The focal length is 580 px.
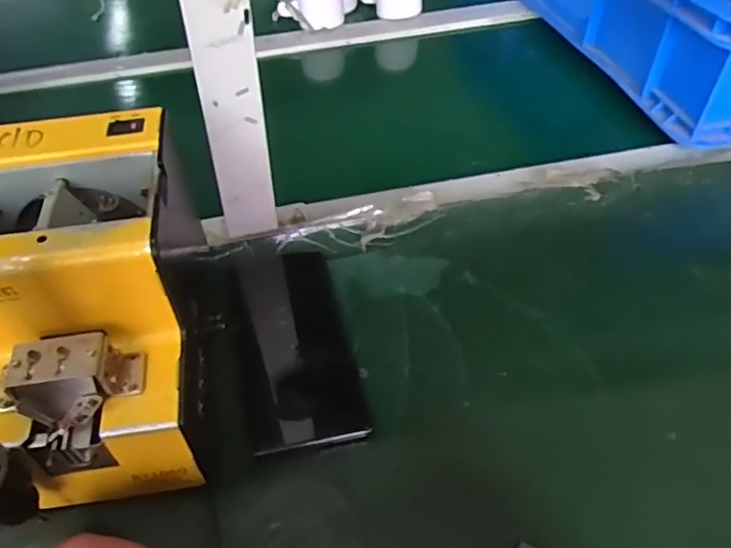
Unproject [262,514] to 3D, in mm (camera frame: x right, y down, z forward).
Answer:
(-59, 135, 323)

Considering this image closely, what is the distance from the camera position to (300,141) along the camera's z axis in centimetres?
86.1

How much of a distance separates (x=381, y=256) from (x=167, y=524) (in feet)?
0.81

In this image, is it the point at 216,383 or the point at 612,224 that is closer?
the point at 216,383

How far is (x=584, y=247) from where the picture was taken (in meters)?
0.47

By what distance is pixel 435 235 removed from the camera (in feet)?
1.53

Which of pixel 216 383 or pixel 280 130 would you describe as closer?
pixel 216 383

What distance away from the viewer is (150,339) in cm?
30.4

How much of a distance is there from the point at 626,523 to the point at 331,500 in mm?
163

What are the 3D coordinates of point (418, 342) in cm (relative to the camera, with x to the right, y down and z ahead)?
(3.6, 4.8, 40.6)

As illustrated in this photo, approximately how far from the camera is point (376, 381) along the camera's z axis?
38.2 centimetres

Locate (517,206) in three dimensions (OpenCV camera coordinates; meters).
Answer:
(0.125, -0.056, 0.491)

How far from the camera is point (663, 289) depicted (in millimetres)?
445

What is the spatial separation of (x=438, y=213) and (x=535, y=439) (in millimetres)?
193

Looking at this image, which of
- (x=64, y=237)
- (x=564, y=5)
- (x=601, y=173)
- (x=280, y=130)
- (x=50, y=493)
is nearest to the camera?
(x=64, y=237)

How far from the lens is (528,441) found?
1.189ft

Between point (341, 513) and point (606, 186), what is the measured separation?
347 mm

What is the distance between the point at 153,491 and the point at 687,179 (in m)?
0.48

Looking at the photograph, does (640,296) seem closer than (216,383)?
No

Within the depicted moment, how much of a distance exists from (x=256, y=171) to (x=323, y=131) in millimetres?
470

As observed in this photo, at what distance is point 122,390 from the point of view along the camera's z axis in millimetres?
283

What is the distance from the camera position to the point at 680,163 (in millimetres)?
522

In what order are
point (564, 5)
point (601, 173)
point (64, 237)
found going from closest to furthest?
1. point (64, 237)
2. point (601, 173)
3. point (564, 5)
